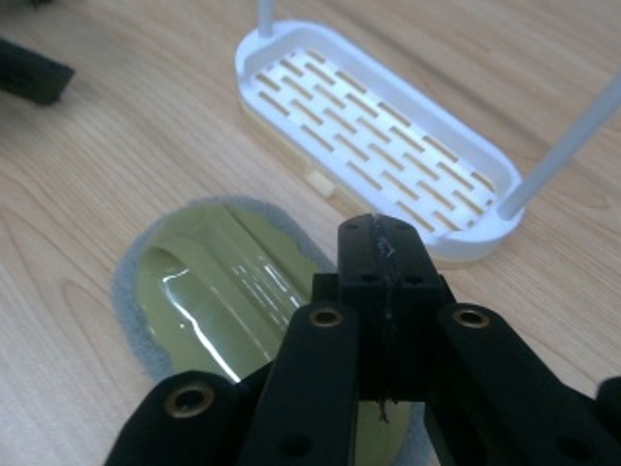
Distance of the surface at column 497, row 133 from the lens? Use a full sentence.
The picture puts the surface at column 497, row 133 at a depth of 24.5 cm.
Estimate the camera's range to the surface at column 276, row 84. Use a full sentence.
The picture puts the surface at column 276, row 84 at a depth of 22.9 cm.
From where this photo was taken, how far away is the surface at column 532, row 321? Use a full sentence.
The z-distance from the camera to the surface at column 532, row 321 is 19.0 cm.
